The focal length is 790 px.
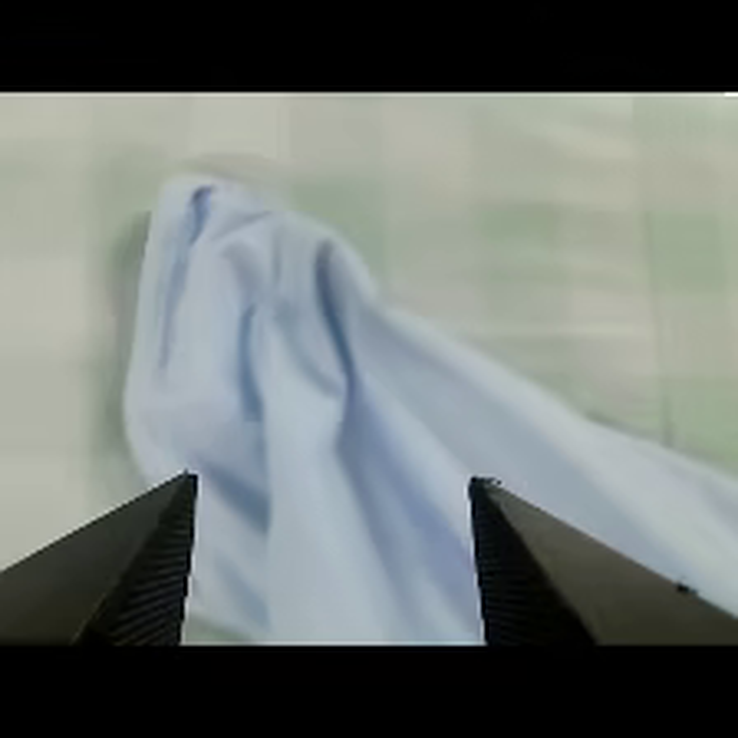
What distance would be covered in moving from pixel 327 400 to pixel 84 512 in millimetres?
99

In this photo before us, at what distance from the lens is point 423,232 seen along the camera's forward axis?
32.8cm

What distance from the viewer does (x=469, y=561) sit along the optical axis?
1.021 ft

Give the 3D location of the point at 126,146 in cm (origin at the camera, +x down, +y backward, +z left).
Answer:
(-9.1, -30.7, 8.4)

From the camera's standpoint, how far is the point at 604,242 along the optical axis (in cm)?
34.5

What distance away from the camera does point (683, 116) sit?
0.364 meters

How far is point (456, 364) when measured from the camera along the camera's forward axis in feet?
1.056

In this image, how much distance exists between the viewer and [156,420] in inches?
11.59

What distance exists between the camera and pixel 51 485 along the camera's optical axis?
284 mm

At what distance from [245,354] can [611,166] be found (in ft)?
0.605

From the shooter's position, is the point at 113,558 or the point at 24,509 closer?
the point at 113,558

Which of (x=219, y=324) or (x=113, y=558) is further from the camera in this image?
(x=219, y=324)

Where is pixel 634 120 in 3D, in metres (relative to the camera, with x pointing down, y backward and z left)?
(-0.119, -0.358, -0.131)

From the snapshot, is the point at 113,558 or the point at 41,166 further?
the point at 41,166

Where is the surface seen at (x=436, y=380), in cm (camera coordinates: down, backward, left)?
(-0.1, -31.9, -3.7)

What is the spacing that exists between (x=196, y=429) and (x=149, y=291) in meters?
0.056

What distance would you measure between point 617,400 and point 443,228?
10.3cm

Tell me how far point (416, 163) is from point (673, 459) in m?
0.166

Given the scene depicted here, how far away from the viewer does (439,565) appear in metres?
0.309

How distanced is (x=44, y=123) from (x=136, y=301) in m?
0.077

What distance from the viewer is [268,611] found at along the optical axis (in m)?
0.294
